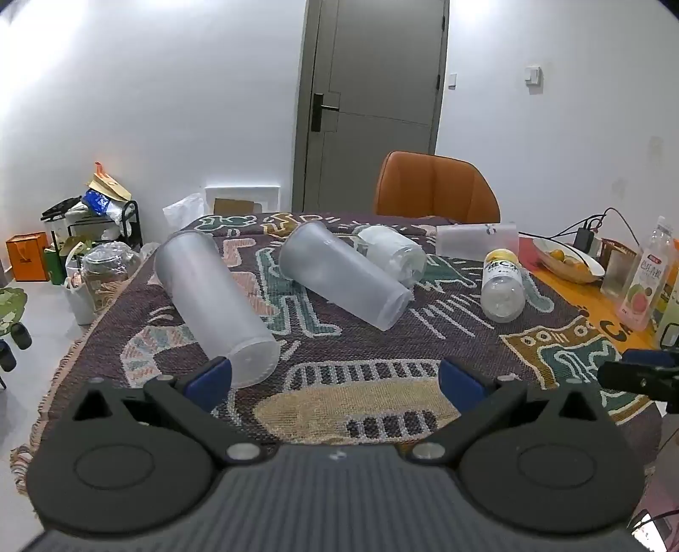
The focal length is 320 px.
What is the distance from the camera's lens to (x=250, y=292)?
0.394 metres

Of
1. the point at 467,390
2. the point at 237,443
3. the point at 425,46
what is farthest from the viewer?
the point at 425,46

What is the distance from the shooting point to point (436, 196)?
1013 millimetres

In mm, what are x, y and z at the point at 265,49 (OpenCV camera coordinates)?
(-403, -1327, 1389)

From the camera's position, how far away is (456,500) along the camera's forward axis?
0.143ft

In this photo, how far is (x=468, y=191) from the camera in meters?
1.001

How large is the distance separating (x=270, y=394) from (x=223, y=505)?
0.223 meters

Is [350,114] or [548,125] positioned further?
[350,114]

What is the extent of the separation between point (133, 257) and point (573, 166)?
1.837 m

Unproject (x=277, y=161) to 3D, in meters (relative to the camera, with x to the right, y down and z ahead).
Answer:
(-0.344, -0.720, 1.740)

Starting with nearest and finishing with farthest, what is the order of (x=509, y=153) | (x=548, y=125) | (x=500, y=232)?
(x=500, y=232) < (x=548, y=125) < (x=509, y=153)

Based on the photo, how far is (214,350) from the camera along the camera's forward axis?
0.243 m

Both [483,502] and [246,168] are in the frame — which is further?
[246,168]

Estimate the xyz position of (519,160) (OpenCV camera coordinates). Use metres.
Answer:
(0.800, -0.542, 1.134)

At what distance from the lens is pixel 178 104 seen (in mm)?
1442

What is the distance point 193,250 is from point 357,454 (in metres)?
0.312

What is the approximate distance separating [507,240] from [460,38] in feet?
5.498

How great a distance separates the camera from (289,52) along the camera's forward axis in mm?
1426

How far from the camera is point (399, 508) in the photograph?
4.4cm

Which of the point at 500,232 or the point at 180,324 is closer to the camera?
the point at 180,324

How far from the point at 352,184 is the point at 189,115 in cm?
108.4

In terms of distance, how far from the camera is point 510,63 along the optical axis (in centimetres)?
102.7

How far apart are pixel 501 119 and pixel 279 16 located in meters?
1.342
